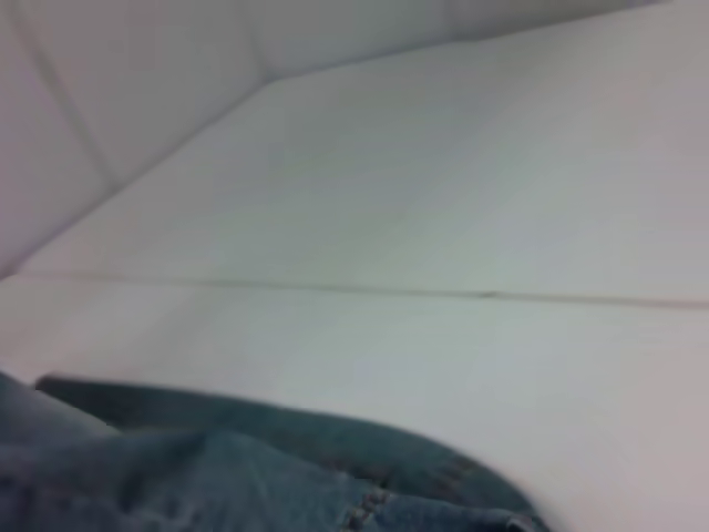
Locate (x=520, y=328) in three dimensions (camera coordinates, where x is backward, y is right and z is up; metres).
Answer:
(-0.438, 0.104, -0.040)

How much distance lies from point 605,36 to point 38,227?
0.798m

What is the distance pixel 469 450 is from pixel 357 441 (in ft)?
0.216

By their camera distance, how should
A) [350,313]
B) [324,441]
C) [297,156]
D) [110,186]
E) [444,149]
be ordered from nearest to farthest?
[324,441]
[350,313]
[444,149]
[297,156]
[110,186]

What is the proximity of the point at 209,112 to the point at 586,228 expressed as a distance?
82.0 centimetres

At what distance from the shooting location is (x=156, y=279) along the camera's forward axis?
718 mm

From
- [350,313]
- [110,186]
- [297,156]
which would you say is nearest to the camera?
[350,313]

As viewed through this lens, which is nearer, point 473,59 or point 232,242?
point 232,242

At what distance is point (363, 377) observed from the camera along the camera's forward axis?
0.456 meters

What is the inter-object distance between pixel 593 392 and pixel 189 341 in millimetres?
348

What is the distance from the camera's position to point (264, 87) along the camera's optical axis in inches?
49.36

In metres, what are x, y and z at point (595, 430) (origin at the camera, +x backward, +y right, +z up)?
(-0.351, 0.122, -0.085)

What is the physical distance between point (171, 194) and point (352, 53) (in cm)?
41.6

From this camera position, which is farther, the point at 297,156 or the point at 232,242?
the point at 297,156

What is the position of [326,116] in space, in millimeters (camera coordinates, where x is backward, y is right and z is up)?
(-976, -50, 219)

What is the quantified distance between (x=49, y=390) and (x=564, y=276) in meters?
0.438

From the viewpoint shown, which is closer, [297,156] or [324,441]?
[324,441]

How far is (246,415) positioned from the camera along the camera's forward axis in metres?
0.460

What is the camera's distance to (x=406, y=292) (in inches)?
20.53

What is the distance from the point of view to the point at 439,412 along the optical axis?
0.403 m

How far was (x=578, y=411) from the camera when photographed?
365mm

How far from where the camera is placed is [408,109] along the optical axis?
2.866 ft

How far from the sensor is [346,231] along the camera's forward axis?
0.647 meters
